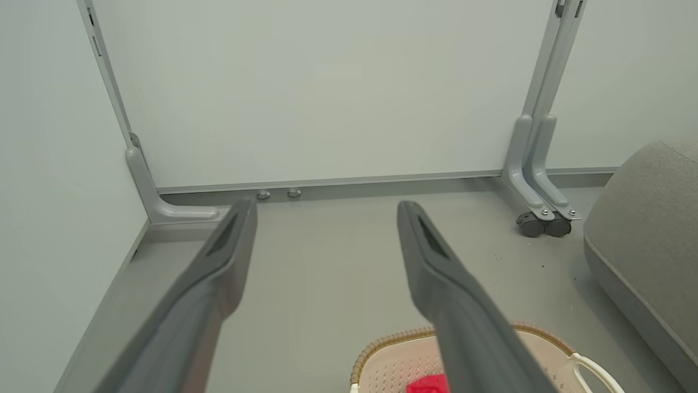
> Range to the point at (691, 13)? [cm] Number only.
81.6
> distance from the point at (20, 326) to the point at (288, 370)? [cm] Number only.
38.6
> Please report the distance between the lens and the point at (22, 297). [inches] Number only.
15.5
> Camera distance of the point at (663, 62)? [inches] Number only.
34.6
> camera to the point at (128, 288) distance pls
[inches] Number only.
27.6
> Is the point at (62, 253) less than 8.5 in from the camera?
No
